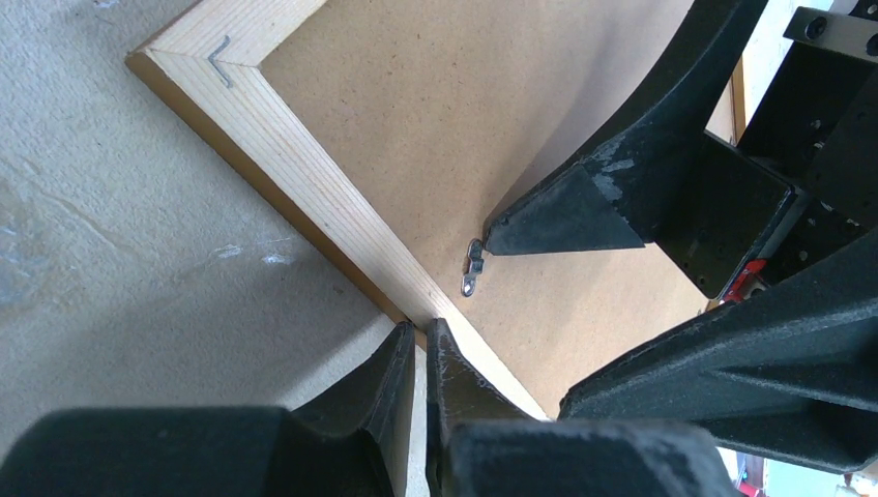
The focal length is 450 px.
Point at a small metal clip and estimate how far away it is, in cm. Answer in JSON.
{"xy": [473, 253], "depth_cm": 17.3}
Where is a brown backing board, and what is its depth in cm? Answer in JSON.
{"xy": [449, 93], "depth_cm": 14.9}
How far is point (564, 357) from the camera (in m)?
0.24
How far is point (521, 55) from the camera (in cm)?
17.0
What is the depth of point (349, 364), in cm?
15.3
